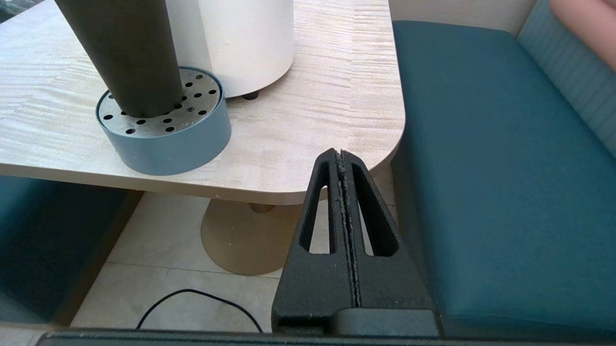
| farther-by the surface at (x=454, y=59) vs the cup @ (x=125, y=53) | 83.2 centimeters |
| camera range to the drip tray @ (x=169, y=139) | 27.6 centimeters |
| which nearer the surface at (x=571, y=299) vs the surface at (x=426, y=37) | The surface at (x=571, y=299) |
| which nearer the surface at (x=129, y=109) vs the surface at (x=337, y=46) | The surface at (x=129, y=109) |
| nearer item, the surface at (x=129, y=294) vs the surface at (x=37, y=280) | The surface at (x=37, y=280) |
